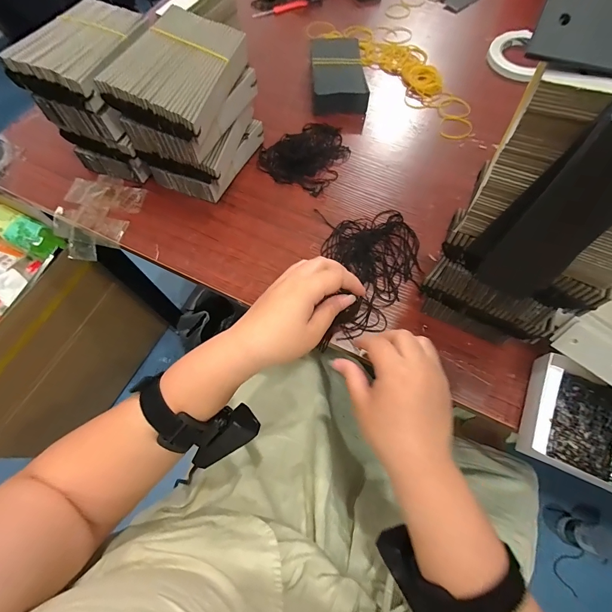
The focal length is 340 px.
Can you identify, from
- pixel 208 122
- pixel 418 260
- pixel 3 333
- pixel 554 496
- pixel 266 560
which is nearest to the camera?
pixel 266 560

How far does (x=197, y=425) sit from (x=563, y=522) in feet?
3.59

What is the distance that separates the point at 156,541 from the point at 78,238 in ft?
1.20

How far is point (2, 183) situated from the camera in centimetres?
47.3

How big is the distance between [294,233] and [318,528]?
13.03 inches

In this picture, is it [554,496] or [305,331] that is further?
[554,496]

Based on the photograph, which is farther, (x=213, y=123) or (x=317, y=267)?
(x=213, y=123)

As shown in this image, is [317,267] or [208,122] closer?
[317,267]

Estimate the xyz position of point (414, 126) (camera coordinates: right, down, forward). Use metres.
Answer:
(0.160, -0.266, 0.506)

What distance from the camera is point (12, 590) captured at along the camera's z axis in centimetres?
20.5

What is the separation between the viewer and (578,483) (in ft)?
2.99

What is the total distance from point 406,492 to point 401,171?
395 millimetres

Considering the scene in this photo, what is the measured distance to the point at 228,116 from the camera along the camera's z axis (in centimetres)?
39.7

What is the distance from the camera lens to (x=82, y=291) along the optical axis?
30.34 inches

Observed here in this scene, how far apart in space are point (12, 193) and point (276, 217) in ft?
1.23

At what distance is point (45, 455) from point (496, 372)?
1.407ft

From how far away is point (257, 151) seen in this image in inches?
19.10

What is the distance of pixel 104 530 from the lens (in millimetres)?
295

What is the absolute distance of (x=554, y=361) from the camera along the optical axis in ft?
1.12

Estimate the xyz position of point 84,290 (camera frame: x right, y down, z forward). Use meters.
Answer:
(-0.502, -0.036, 0.776)

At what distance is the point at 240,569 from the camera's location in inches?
10.52

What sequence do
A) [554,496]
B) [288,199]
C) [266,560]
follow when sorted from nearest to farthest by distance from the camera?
1. [266,560]
2. [288,199]
3. [554,496]

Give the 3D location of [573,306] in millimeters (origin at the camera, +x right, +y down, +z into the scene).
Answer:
(196, 0, 251)
